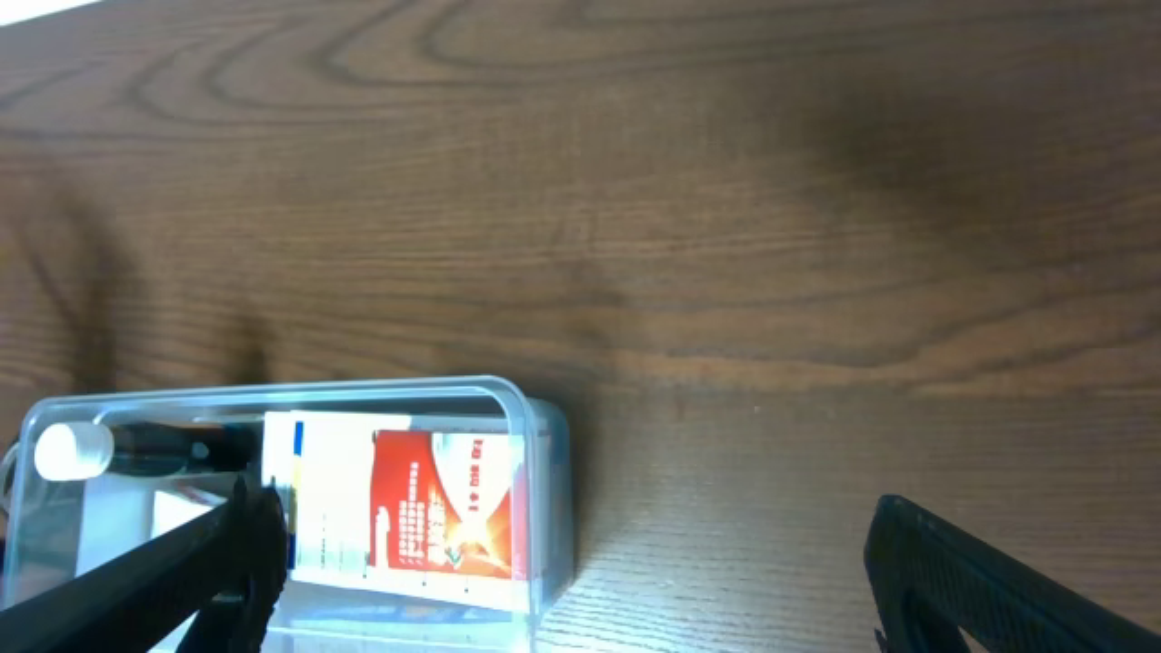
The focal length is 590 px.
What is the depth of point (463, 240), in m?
0.380
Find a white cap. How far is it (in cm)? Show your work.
Location: (75, 445)
Edge pixels: (74, 423), (74, 479)
Span in pixels = 479 − 423 = 56 px
Physical span ≈ 3.0 cm
Distance from the camera = focal length × physical span ÷ span in pixels = 590 × 3.0 ÷ 56 = 31.6 cm
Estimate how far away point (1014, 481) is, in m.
0.273
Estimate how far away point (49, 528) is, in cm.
33.8
